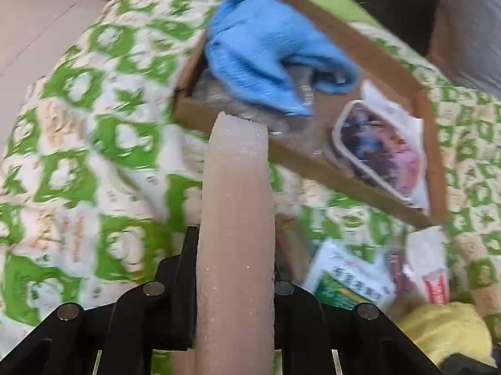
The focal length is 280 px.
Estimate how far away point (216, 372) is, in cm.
6.1
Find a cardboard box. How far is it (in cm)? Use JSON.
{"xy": [393, 79], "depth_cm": 31.3}
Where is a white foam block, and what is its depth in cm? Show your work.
Pixel: (235, 261)
Opposite edges: (196, 260), (273, 260)
Size in the image = 273 − 196 = 77 px
True size ≈ 2.3 cm
Depth = focal length × true size / size in the image = 280 × 2.3 / 77 = 8.4 cm
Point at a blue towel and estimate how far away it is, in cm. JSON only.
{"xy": [255, 32], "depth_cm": 17.1}
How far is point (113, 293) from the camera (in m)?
0.12
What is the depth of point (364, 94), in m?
0.27
